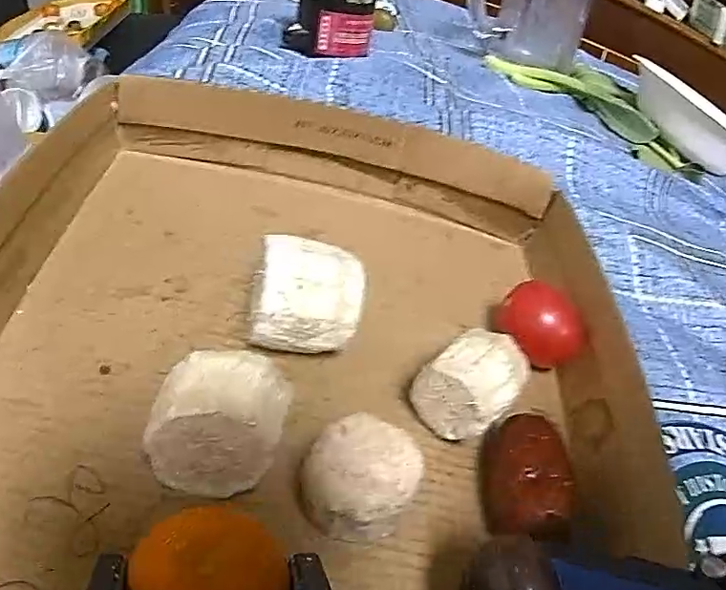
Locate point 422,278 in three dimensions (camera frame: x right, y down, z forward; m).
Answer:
(0.024, -0.007, 0.232)

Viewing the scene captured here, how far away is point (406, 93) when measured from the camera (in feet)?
1.229

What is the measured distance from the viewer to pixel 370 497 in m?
0.128

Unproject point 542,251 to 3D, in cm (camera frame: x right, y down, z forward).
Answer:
(8.2, -2.2, 25.9)

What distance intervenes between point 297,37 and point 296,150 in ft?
0.646

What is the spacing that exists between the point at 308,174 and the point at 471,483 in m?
0.156

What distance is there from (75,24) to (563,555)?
1148 mm

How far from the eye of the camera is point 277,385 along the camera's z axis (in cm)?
13.5

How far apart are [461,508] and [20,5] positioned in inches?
50.97

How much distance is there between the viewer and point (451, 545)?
146 mm

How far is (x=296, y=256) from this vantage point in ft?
0.542

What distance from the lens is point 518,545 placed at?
11.7cm

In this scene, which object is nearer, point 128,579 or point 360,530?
point 128,579

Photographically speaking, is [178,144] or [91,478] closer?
[91,478]

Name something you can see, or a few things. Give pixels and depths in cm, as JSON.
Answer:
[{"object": "tomato", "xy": [544, 321], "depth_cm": 19.9}, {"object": "blue desk", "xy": [546, 157], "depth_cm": 35.3}, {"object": "dark red fruit", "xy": [529, 476], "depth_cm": 14.6}, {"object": "dark round fruit", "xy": [510, 586], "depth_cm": 10.9}]

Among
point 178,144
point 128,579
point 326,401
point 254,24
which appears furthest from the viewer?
point 254,24

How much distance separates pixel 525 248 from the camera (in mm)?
274

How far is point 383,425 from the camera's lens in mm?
140
